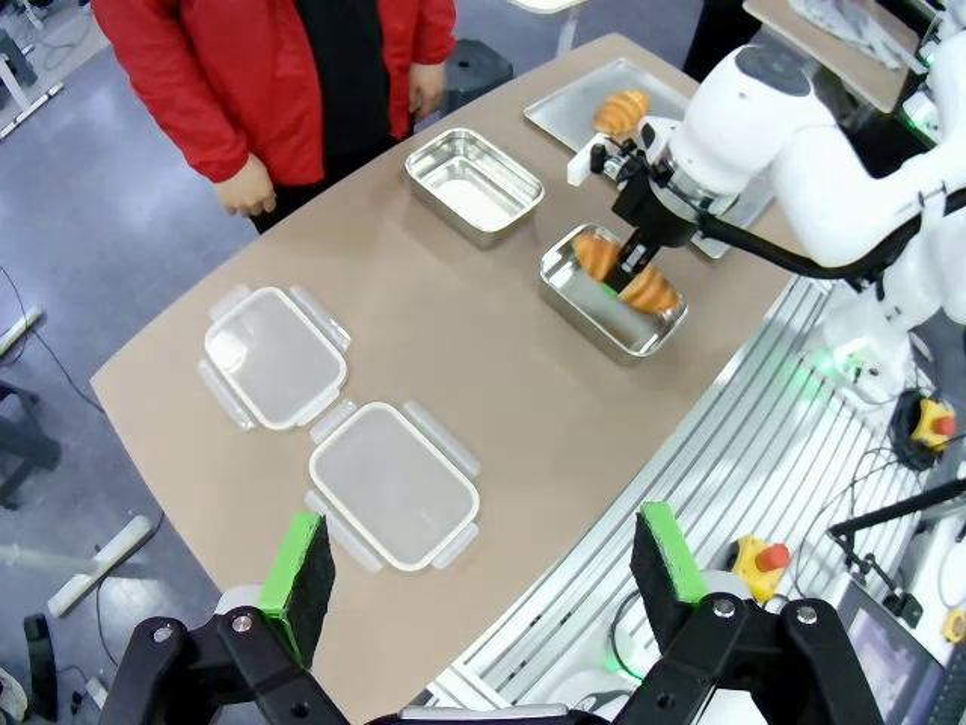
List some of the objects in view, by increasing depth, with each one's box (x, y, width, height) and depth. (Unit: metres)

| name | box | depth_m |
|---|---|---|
| clear plastic lid | [309, 402, 171, 169] | 0.627 |
| clear plastic lid | [205, 287, 142, 143] | 0.664 |
| metal container | [540, 224, 148, 142] | 0.716 |
| metal container | [406, 128, 139, 121] | 0.796 |
| metal tray | [524, 59, 249, 199] | 0.882 |

